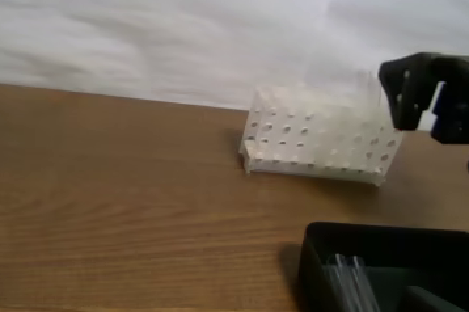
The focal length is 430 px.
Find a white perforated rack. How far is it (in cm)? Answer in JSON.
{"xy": [318, 134], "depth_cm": 49.1}
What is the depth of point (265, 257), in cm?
38.4
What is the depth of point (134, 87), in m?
0.633
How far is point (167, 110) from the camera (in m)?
0.626
